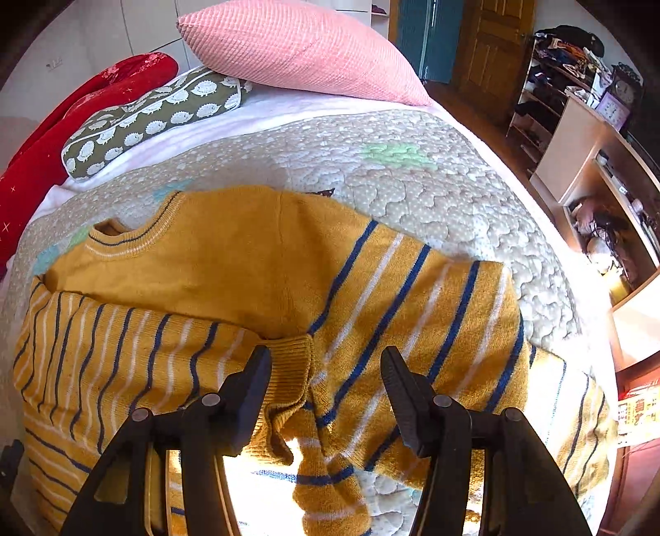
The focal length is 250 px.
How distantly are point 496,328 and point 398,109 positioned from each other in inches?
13.54

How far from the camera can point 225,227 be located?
0.173m

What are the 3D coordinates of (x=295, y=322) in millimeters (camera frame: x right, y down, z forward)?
(-18, 23, 149)

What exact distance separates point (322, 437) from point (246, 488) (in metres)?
0.056

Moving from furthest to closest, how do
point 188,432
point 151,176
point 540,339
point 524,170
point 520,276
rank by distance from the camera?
point 524,170
point 151,176
point 520,276
point 540,339
point 188,432

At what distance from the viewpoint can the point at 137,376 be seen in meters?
0.129

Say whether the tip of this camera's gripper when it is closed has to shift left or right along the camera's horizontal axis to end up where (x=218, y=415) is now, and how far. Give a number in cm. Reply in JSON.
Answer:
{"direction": "left", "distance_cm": 3.6}

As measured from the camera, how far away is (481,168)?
235mm

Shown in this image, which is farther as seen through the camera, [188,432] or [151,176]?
[151,176]

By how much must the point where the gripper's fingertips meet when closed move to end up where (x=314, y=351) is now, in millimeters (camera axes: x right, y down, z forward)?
(-7, 2, 11)

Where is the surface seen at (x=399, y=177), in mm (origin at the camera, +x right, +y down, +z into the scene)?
(68, -98, 212)

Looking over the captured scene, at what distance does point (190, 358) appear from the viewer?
0.136 m

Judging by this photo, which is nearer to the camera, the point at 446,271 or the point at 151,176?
the point at 446,271

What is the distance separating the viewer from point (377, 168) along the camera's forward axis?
220mm

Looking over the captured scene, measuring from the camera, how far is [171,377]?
0.424ft

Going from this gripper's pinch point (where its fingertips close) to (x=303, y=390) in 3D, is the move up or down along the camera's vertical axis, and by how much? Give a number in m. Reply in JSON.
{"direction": "down", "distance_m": 0.019}

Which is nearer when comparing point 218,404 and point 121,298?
point 218,404

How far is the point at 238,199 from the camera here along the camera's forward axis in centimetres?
18.0

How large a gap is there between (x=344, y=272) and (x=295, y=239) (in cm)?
4.0

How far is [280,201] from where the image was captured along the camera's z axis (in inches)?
7.03

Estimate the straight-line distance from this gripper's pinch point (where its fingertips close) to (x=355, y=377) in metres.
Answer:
0.022

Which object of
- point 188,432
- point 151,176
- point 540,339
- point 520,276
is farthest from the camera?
point 151,176

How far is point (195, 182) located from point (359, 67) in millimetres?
282

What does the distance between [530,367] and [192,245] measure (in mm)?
263

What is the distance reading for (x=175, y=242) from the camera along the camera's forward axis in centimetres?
16.7

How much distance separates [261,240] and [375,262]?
79mm

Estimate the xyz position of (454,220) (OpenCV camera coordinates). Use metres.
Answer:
(0.107, -0.053, 0.187)
